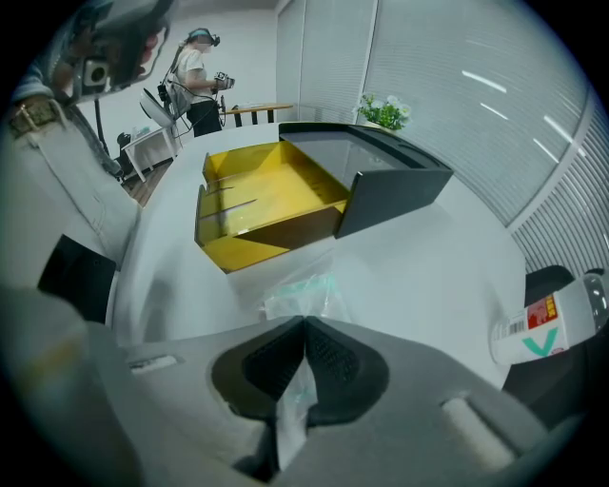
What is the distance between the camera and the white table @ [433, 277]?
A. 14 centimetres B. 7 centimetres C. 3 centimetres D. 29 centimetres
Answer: A. 14 centimetres
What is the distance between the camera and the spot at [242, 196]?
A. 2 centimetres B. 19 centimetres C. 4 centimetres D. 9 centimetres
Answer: B. 19 centimetres
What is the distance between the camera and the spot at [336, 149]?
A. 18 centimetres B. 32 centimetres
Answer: A. 18 centimetres
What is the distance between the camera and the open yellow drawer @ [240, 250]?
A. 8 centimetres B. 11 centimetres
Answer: B. 11 centimetres
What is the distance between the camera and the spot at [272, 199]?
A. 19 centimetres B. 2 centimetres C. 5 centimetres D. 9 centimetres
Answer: A. 19 centimetres
